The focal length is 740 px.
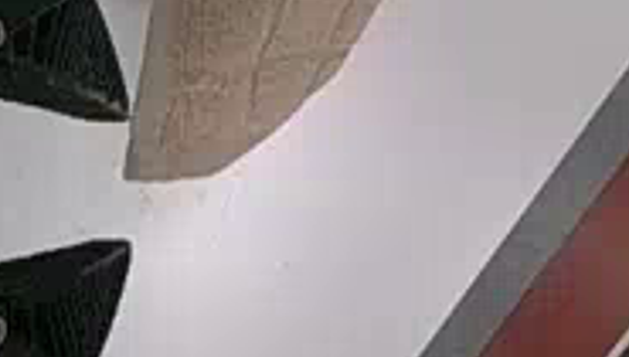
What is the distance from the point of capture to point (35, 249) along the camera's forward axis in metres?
0.32

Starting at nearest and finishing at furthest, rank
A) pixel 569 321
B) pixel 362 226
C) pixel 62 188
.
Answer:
pixel 62 188 < pixel 362 226 < pixel 569 321

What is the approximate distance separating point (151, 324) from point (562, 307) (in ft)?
7.32

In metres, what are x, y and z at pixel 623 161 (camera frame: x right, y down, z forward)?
(0.914, -0.050, 2.102)

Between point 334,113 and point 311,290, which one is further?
point 311,290

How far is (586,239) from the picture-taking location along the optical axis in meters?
2.23

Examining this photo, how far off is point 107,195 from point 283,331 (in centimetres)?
14.8

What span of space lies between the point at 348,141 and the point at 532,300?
6.698ft

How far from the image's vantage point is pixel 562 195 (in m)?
2.01

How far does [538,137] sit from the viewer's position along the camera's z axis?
44.9 centimetres

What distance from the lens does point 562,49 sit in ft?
1.37

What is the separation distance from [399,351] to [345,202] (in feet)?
0.49

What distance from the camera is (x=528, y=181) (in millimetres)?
465

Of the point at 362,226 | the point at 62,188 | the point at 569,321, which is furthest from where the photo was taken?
the point at 569,321

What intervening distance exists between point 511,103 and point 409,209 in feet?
0.28

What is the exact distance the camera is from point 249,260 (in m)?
0.38

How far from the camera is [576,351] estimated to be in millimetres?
2640

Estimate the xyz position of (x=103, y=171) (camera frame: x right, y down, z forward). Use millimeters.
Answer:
(-86, -3, 315)

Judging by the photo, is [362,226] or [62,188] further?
[362,226]

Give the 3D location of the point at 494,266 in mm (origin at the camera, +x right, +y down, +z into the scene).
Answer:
(507, 248, 2032)

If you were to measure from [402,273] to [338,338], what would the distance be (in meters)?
0.06

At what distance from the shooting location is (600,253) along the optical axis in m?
2.33
